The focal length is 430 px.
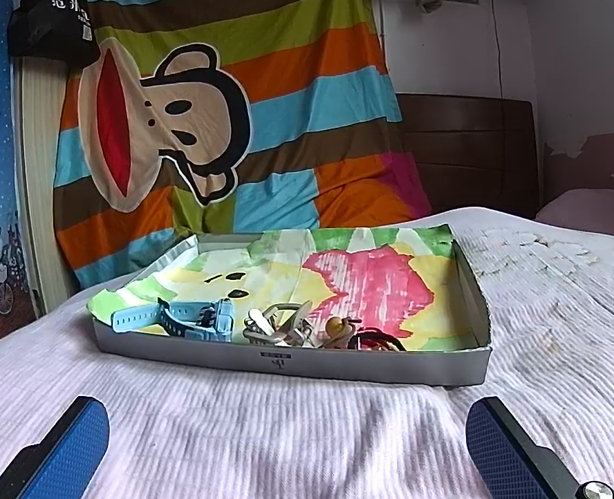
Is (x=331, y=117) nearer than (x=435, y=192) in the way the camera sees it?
Yes

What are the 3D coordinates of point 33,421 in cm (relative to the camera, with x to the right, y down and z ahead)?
(-18.7, 11.6, 23.0)

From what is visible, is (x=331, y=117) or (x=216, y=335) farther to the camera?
(x=331, y=117)

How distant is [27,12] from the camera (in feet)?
3.137

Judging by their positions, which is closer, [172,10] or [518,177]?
[172,10]

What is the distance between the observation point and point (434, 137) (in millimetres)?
1667

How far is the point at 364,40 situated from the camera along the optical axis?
155.9 centimetres

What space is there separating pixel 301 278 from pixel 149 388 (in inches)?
9.38

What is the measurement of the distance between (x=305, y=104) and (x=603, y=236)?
1.223 meters

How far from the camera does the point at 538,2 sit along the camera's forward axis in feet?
4.815

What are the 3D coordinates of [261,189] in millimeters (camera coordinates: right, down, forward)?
(-151, -204, 1418)

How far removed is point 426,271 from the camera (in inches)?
18.44

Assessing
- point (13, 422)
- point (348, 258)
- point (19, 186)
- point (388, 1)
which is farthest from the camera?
point (388, 1)

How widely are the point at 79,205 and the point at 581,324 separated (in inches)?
58.32

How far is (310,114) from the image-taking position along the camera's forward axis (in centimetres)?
150.9

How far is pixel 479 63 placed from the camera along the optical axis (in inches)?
64.11

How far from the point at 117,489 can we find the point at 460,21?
1.990 metres

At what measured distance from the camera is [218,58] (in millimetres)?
1569

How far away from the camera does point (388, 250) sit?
0.507 meters

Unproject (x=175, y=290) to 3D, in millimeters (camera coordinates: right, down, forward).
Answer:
(-150, 46, 471)

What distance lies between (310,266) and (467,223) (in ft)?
0.771

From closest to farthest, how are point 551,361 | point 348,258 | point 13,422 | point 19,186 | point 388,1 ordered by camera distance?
point 13,422 < point 551,361 < point 348,258 < point 19,186 < point 388,1

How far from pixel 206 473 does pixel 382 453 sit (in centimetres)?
10.1
